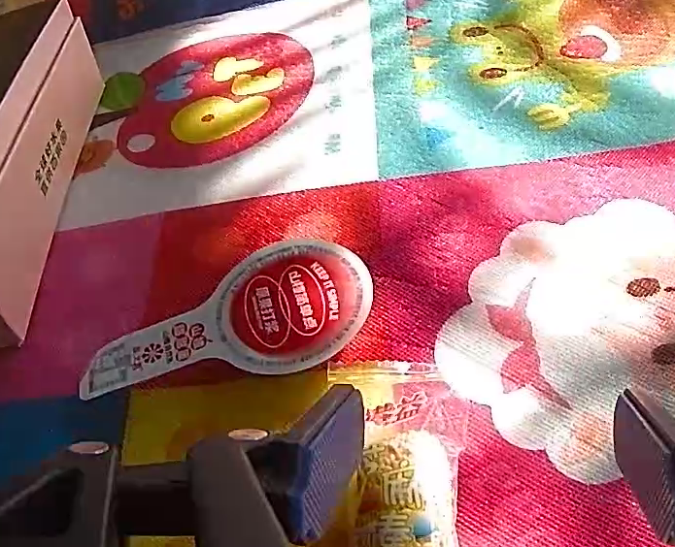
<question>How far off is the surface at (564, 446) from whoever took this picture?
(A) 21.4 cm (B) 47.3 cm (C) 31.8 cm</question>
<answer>A</answer>
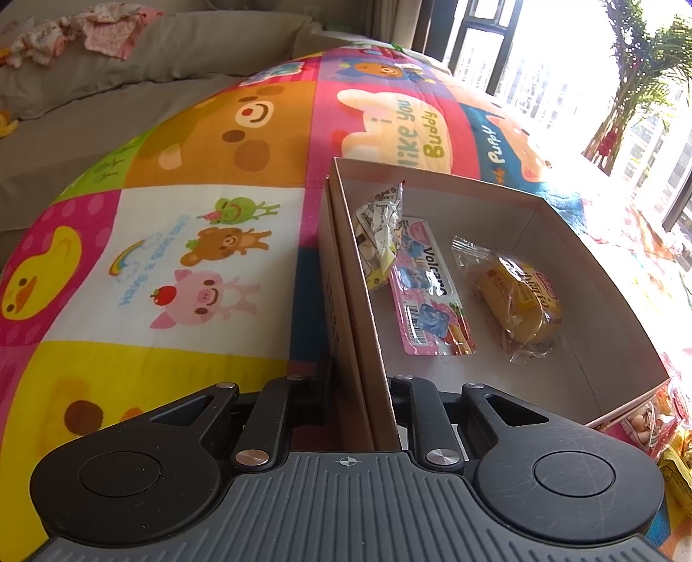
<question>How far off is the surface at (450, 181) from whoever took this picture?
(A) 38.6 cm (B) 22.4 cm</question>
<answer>B</answer>
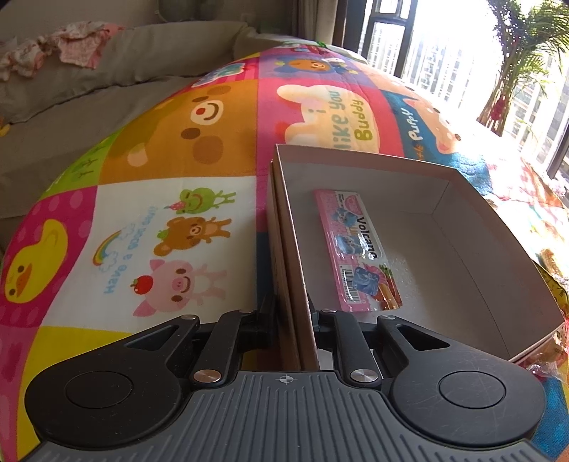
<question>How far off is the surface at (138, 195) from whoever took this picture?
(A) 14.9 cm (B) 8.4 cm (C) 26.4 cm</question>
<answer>C</answer>
